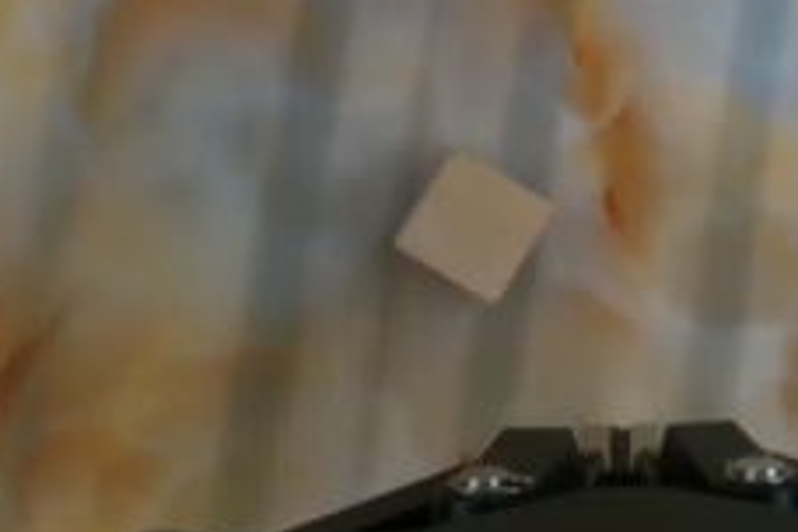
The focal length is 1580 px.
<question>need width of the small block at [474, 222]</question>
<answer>Around 2.0 centimeters.</answer>
